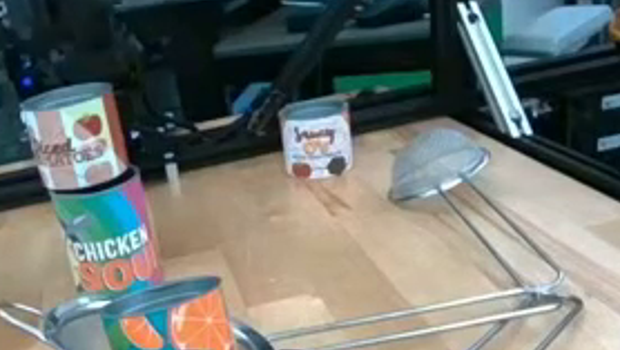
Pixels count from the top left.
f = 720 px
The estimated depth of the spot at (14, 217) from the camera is 67.7 centimeters.
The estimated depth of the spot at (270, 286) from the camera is 49.6 centimeters.
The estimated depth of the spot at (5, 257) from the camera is 59.0 centimeters.
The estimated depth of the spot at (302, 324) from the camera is 44.5 centimeters.
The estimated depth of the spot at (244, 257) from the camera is 54.2 centimeters.
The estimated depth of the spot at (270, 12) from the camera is 117.6 centimeters.
